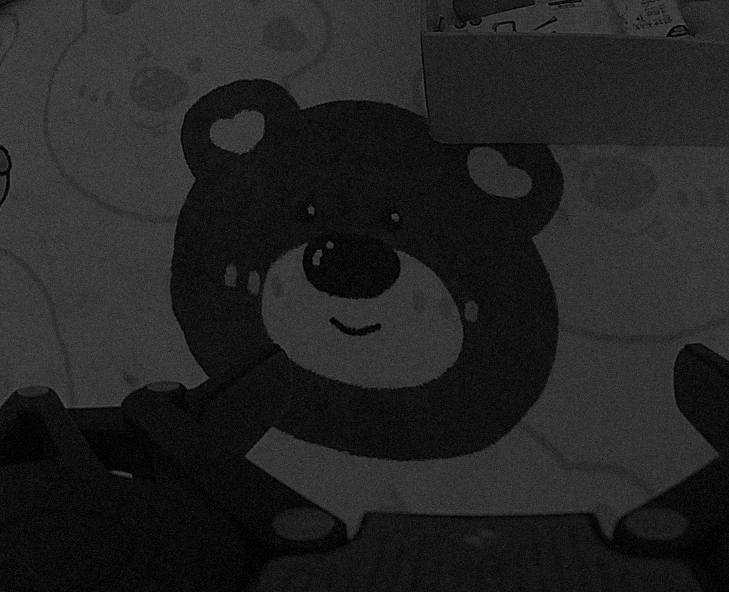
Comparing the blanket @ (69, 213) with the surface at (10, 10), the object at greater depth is the surface at (10, 10).
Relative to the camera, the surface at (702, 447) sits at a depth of 284 mm.
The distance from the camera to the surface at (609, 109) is 303 mm.
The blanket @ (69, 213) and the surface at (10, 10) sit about 248 mm from each other.
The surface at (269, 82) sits 383 mm from the camera.
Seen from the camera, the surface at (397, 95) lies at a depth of 367 mm.
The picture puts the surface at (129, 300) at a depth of 353 mm.
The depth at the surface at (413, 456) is 306 mm.
